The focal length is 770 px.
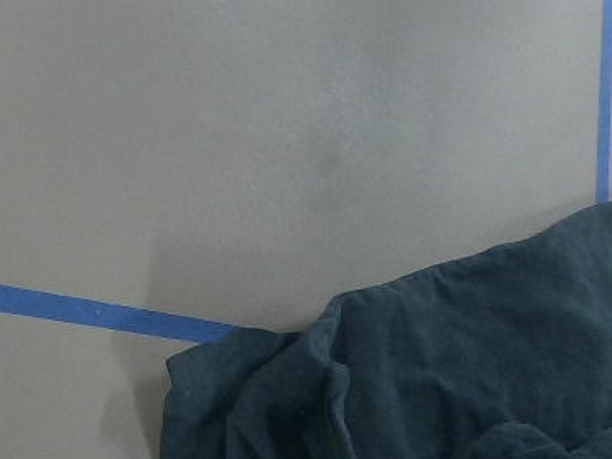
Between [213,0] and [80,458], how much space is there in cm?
20.0

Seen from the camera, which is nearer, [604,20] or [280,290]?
[280,290]

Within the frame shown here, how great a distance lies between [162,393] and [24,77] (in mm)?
133

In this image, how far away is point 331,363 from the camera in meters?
0.310

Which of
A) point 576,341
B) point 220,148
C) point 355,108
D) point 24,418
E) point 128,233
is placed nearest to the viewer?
point 24,418

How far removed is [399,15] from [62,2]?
0.539 ft

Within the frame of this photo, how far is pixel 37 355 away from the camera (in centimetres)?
28.3

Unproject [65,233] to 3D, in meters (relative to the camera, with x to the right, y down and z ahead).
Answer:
(-0.092, 0.002, 0.296)

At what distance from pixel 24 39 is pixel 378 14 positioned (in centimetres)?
16.9

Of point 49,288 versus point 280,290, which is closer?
point 49,288

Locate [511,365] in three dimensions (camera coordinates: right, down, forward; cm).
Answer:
(10.0, 6.6, 37.6)

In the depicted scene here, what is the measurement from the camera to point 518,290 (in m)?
0.387

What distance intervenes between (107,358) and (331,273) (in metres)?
0.108

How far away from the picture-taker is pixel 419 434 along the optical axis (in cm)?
34.4

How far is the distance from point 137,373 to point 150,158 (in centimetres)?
8.7

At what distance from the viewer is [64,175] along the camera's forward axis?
300 millimetres

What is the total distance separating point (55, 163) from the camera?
300 mm

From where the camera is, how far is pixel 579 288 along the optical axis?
406 millimetres

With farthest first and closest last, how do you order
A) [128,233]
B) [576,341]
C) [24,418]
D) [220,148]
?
[576,341], [220,148], [128,233], [24,418]

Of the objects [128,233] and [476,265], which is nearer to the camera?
[128,233]

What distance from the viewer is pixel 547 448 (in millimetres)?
312

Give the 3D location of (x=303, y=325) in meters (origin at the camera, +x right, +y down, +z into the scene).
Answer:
(-0.001, 0.042, 0.338)

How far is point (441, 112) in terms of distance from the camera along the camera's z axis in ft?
1.298
